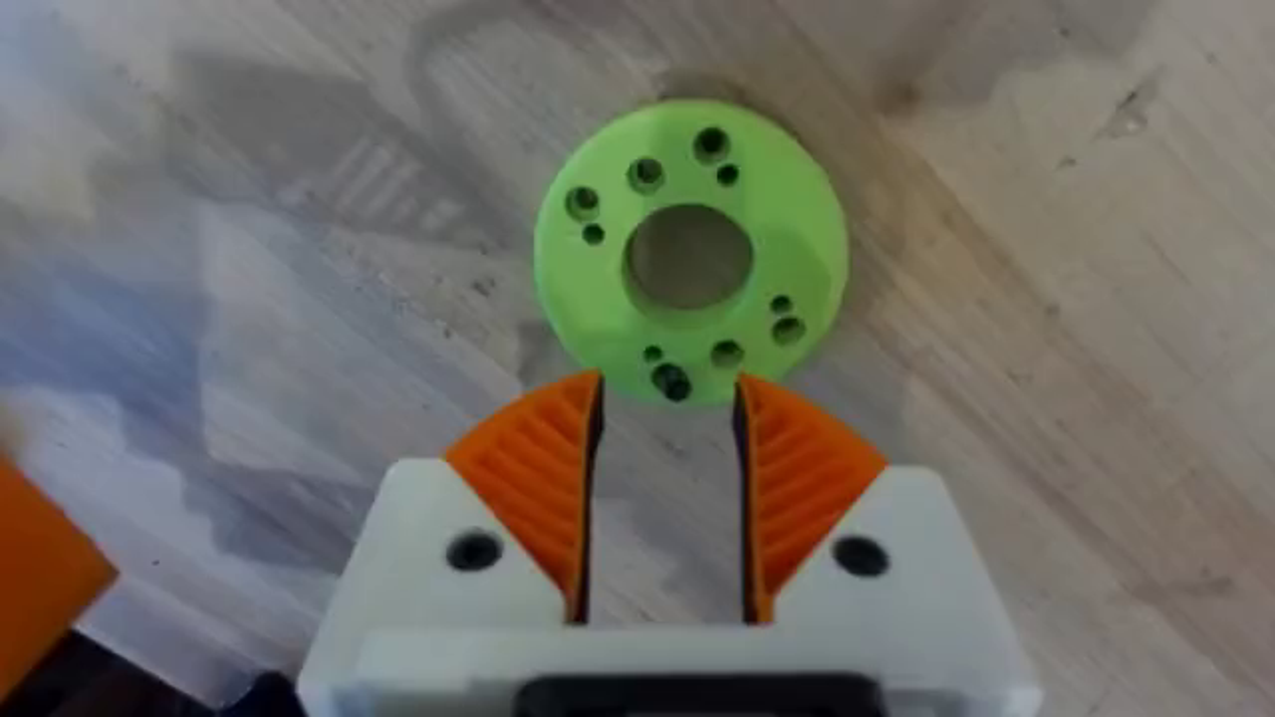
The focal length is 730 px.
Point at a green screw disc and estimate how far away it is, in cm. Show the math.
Position in the image: (692, 152)
Edge pixels: (551, 318), (829, 185)
Span in the image = √((829 - 551)² + (318 - 185)²) = 308 px
Real span ≈ 8.4 cm
Distance = focal length × real span / span in the image = 730 × 8.4 / 308 = 19.9 cm
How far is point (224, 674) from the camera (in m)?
0.309
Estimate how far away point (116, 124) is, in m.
0.211
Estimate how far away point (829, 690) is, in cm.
9.1
